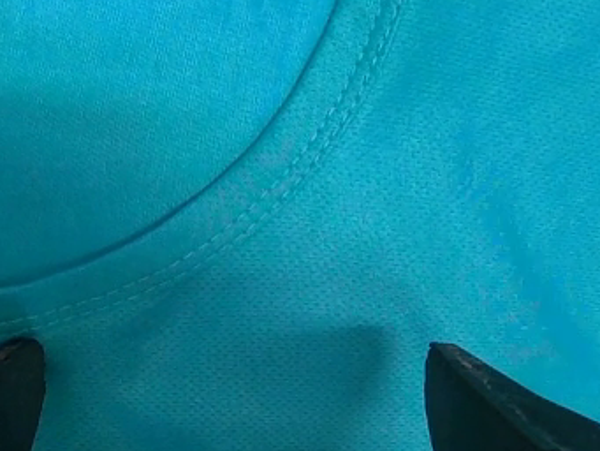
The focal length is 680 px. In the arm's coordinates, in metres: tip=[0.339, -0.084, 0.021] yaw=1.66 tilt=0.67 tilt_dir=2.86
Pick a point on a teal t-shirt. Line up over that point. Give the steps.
Teal t-shirt: pixel (300, 131)
Spot straight below the gripper: (220, 339)
Error right in the image ≈ 0.016 m
Error up in the image ≈ 0.048 m
Image right, in the arm's axes = (cos(yaw), sin(yaw)) = (cos(1.66), sin(1.66)) = (-0.089, 0.996)
Image up, in the arm's axes = (-sin(yaw), cos(yaw)) = (-0.996, -0.089)
Move = error right × image right + error up × image up = 0.016 × (-0.089, 0.996) + 0.048 × (-0.996, -0.089) = (-0.049, 0.012) m
New position = tip + move = (0.339, -0.084) + (-0.049, 0.012) = (0.290, -0.072) m
Length of the move = √((-0.049)² + 0.012²) = 0.050 m
Lined up to begin with (within 0.02 m)? 0.050 ≥ 0.02, so no
